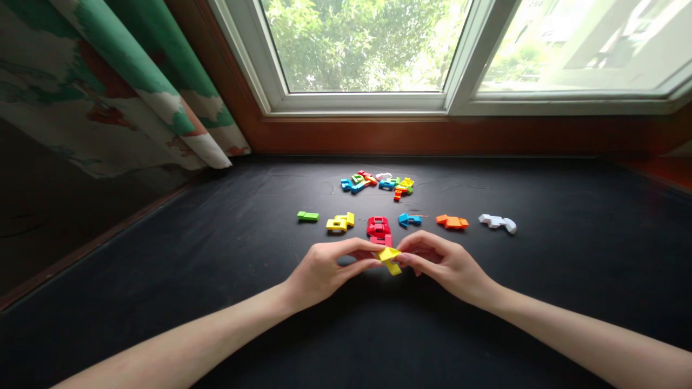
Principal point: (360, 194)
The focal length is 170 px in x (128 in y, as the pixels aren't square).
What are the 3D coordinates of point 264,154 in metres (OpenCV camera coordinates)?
(-0.324, -0.178, 0.572)

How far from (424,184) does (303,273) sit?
0.367 metres

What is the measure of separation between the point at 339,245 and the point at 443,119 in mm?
524

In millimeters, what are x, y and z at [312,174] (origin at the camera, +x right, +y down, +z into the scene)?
(-130, -72, 465)

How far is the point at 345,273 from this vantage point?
193 millimetres

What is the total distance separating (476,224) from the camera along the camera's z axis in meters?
0.320

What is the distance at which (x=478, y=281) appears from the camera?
18.3 centimetres

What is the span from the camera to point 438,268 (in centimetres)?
19.6

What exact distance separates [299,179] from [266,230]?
0.196 meters

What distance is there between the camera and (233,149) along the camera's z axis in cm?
51.3

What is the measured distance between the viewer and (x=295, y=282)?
18.0 cm

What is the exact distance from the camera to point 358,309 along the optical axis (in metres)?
0.203

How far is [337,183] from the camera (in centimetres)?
43.1

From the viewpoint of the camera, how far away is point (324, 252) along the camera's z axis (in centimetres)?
18.4

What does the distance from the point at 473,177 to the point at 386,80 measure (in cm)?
448.9

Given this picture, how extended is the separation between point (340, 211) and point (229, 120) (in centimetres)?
44.5

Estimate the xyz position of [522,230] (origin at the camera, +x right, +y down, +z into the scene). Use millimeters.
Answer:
(298, 87, 309)

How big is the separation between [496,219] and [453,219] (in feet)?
0.268
